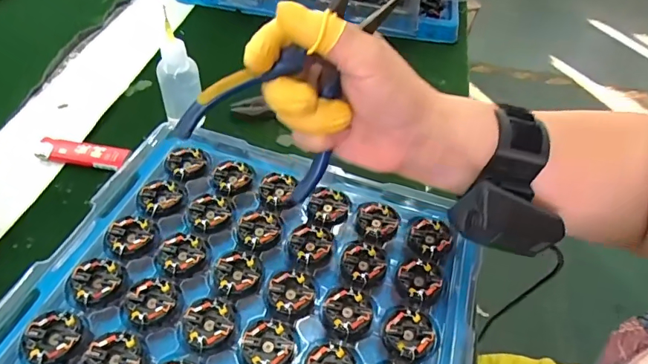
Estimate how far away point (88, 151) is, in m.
0.380
